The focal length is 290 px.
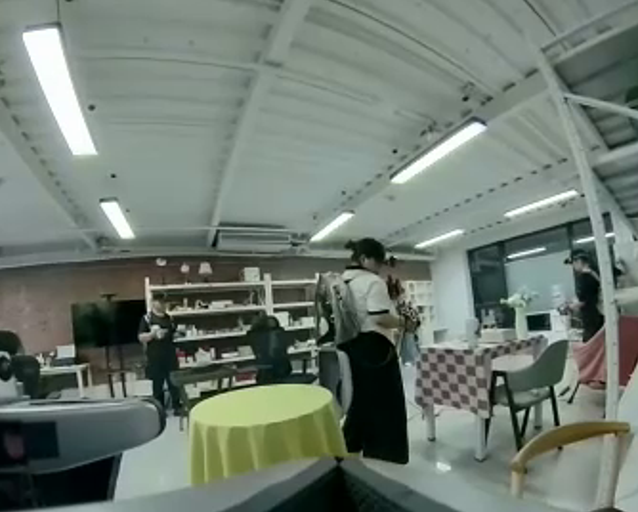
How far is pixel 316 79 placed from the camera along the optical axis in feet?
7.320

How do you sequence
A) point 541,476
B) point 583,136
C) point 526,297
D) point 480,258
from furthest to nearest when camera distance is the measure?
point 480,258, point 583,136, point 526,297, point 541,476

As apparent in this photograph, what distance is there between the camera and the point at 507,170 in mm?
3663

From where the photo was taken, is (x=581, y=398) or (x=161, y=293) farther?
(x=161, y=293)

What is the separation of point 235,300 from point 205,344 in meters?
0.918

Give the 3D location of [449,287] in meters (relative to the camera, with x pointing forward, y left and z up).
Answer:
(5.138, -2.495, -0.539)

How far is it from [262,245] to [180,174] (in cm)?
211.7

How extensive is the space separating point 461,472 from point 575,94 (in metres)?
2.076

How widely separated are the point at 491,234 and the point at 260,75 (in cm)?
448.4

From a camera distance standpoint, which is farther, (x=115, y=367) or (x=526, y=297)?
(x=115, y=367)

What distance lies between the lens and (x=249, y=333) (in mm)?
3334

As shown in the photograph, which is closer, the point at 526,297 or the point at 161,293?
the point at 526,297

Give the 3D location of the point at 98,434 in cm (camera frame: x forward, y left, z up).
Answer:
(10.9, 11.6, -8.4)

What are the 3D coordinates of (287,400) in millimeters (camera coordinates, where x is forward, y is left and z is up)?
(1101, 142, -598)

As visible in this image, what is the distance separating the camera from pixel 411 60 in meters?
2.040

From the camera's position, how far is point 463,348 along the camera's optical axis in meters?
1.664

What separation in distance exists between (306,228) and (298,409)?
14.954 feet

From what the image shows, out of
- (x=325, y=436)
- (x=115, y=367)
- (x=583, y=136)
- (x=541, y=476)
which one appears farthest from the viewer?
(x=115, y=367)

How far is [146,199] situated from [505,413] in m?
4.830

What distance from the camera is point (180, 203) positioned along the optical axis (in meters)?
3.903

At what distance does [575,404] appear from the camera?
71.55 inches

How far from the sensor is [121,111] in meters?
2.166

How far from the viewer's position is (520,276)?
177.26 inches
